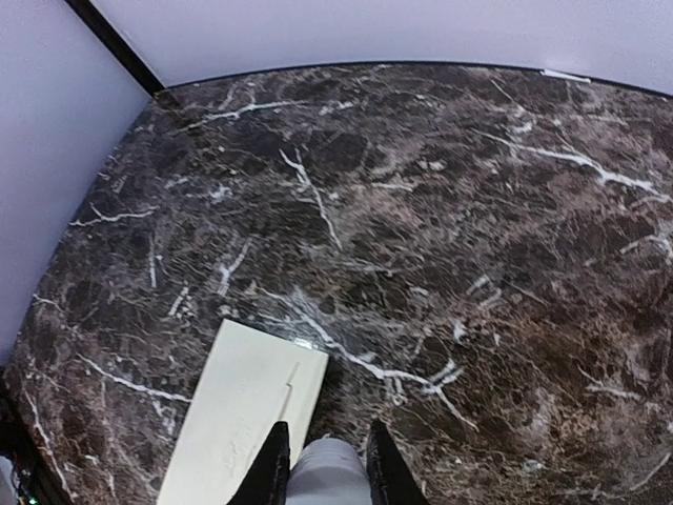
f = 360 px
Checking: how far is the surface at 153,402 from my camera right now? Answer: Roughly 33.3 centimeters.
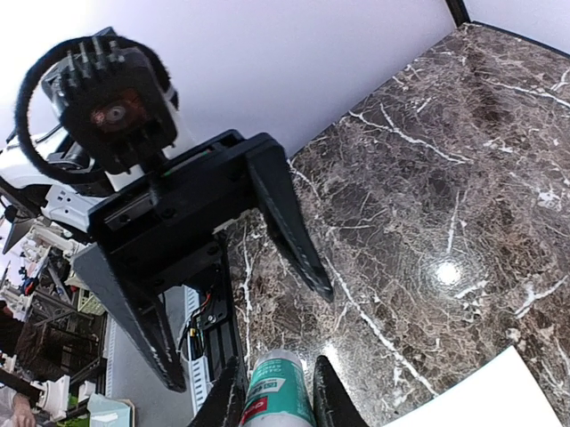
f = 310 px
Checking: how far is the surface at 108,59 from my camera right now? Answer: Roughly 7.7 centimeters.
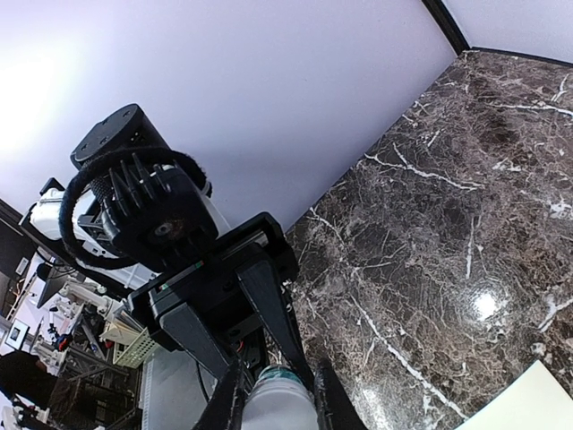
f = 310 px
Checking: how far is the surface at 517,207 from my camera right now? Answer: Roughly 29.6 centimeters.
